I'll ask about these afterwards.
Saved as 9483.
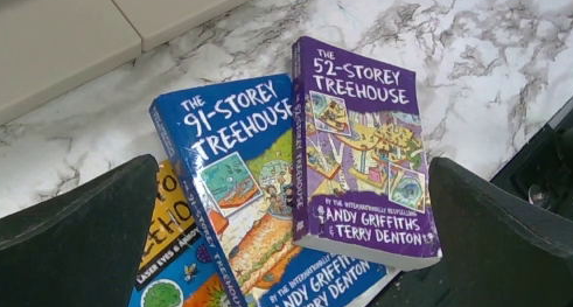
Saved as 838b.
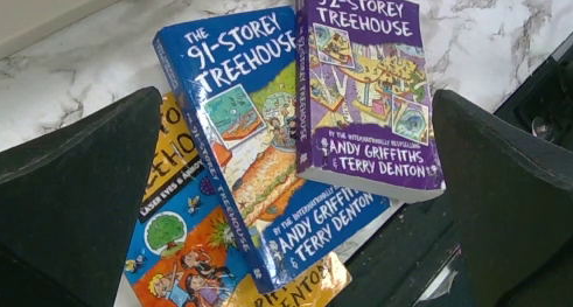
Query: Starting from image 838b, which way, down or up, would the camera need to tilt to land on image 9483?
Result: up
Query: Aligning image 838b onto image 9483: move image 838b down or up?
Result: down
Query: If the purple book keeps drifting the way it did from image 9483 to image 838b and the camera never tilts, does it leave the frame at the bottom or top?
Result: top
